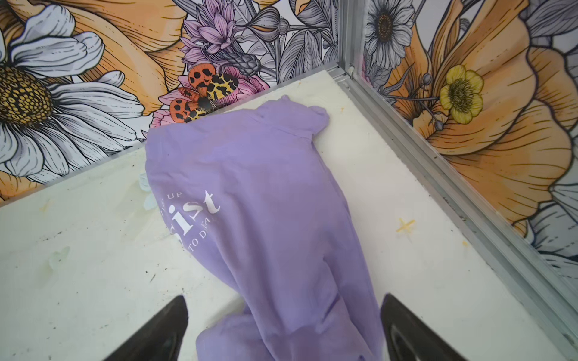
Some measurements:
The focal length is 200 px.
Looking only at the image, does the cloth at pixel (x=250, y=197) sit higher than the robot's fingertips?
yes
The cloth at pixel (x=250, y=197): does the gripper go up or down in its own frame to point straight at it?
down
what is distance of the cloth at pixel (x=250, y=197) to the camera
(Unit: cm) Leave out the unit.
25.5
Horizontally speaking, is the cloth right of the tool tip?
no
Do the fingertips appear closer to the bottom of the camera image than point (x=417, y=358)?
no
